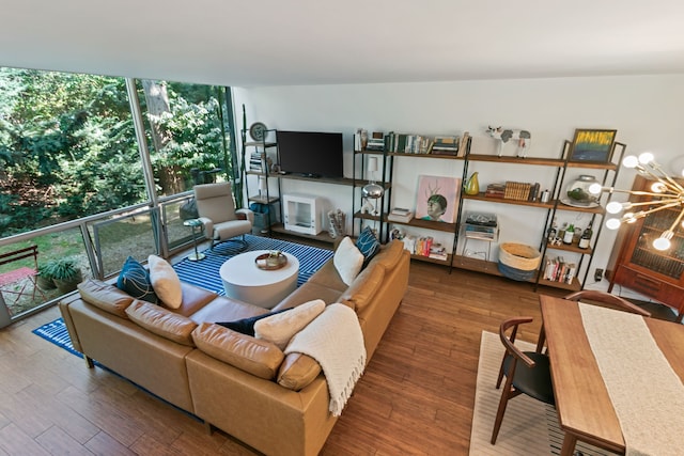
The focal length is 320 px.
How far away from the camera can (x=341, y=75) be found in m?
3.34

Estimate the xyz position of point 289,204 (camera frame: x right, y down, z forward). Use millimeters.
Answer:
(-866, -385, 5230)

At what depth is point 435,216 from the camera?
4422mm

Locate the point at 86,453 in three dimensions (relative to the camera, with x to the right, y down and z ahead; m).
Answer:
(-1.62, 1.43, 2.03)

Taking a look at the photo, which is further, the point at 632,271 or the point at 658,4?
the point at 632,271

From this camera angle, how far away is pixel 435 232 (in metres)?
4.60

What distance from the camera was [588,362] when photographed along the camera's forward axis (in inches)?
71.2

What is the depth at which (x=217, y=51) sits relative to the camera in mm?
2047

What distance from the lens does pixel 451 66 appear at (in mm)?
2662

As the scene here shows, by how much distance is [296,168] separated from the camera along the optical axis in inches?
193

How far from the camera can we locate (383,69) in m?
2.85

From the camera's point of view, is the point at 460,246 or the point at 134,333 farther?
the point at 460,246

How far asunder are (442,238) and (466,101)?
5.96 feet

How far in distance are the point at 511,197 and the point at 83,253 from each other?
17.0 ft

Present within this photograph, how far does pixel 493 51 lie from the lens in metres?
1.93

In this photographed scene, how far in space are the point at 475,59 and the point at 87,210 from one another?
4.40 meters

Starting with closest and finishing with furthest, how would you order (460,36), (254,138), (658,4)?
(658,4), (460,36), (254,138)

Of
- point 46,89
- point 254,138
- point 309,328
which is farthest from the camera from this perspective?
point 254,138

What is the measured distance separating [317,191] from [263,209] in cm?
102

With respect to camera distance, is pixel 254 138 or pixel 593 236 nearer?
pixel 593 236

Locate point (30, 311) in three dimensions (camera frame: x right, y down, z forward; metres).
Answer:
(-3.25, 0.87, 3.34)

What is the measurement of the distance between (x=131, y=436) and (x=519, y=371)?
262cm

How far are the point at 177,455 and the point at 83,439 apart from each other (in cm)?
67
